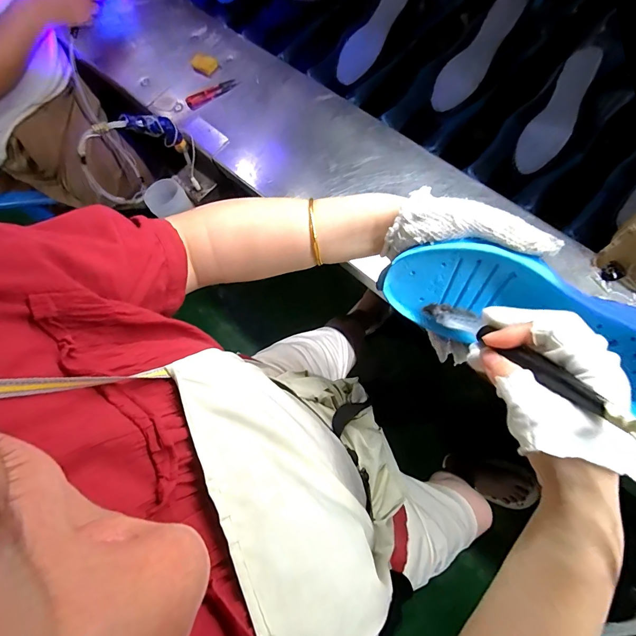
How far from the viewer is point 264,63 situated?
734mm

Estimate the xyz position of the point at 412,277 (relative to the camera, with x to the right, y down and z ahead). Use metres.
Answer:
(0.083, -0.036, 0.328)

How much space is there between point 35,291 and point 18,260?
0.058ft

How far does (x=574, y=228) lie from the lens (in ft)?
1.973

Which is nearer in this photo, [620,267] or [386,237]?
[386,237]

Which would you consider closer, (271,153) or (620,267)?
(620,267)

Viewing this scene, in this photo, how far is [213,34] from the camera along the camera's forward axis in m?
0.783

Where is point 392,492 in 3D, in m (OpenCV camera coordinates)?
(0.088, 0.204, 0.440)

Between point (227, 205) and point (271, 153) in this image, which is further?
point (271, 153)

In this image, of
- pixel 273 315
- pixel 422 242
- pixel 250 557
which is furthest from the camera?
pixel 273 315

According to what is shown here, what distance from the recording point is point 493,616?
9.76 inches

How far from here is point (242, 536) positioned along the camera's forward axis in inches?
8.07

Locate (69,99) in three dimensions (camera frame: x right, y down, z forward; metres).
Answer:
(-0.584, -0.514, 0.880)

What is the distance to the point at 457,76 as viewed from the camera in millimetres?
702

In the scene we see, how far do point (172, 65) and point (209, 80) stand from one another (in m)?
0.108

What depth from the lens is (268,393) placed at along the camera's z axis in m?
0.298

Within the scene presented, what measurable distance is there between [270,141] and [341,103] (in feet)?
0.482

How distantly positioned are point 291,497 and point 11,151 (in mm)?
1084

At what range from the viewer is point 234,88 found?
72.4cm

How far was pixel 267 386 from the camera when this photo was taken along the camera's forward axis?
0.303 m

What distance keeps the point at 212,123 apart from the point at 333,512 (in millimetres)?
712

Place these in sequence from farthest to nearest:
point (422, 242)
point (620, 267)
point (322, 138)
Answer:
point (322, 138) → point (620, 267) → point (422, 242)

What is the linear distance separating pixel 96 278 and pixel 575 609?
340mm
